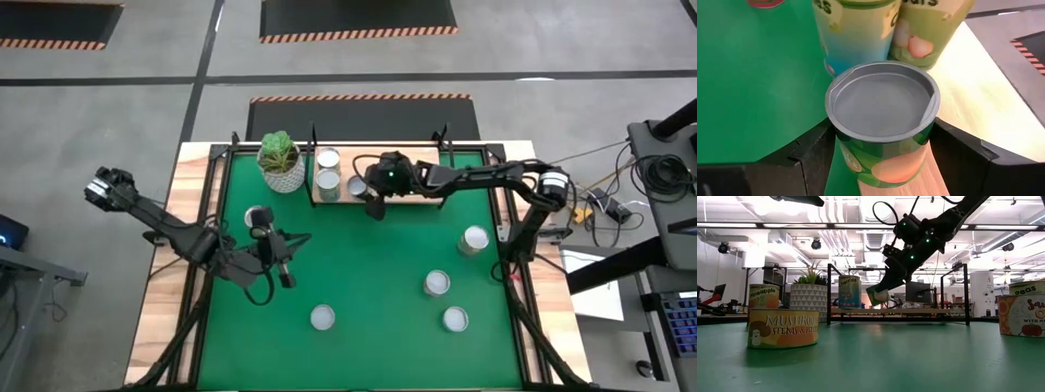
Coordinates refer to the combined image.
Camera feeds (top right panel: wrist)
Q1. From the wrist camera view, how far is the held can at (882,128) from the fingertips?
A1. roughly 0.5 in

